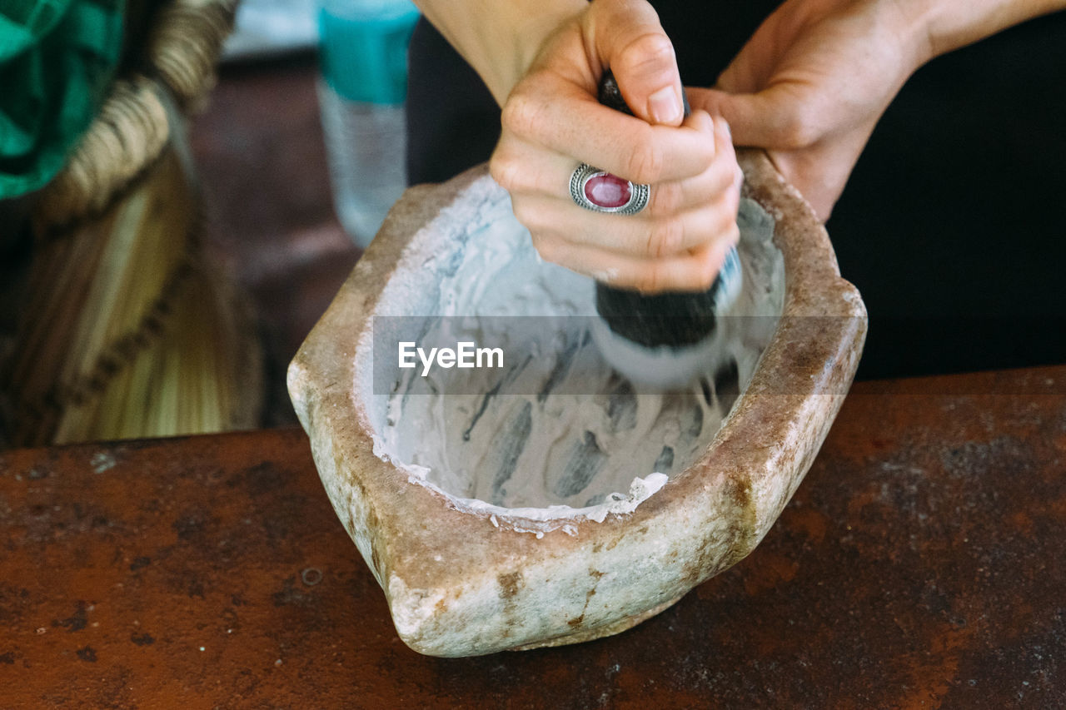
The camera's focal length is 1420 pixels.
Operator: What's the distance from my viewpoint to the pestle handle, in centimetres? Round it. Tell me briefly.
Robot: Estimated at 51 cm.
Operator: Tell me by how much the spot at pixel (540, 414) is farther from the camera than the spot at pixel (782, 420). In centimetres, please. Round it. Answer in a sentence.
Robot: That's about 9 cm.
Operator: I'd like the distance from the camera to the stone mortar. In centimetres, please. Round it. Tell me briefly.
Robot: Around 43 cm.
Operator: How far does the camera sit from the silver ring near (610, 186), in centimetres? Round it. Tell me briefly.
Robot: Somewhere near 48 cm.
